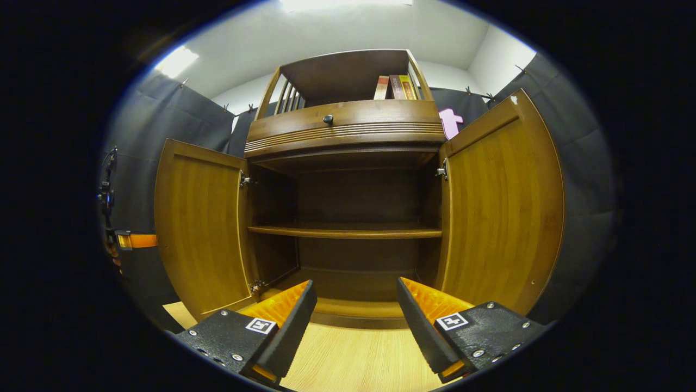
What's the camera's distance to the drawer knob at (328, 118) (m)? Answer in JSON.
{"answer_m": 0.397}
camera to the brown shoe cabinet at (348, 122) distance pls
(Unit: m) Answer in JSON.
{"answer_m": 0.404}
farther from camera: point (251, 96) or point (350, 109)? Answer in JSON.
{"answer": "point (251, 96)"}
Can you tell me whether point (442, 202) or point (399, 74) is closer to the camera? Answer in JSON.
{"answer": "point (442, 202)"}
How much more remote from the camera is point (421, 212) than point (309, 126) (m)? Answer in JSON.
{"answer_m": 0.225}
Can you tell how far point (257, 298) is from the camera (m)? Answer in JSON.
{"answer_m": 0.456}
